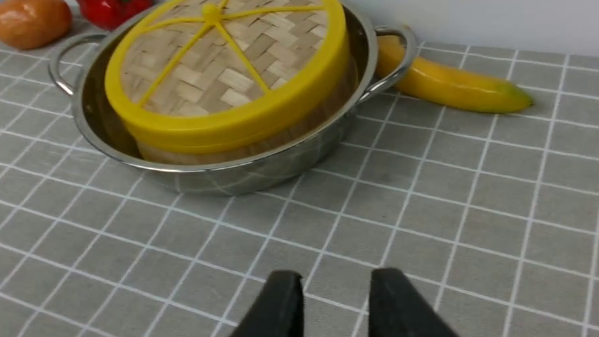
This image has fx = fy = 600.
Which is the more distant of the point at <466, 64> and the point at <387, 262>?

The point at <466, 64>.

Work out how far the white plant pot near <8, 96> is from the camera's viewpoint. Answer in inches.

I can't spot any white plant pot.

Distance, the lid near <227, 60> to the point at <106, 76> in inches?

5.2 in.

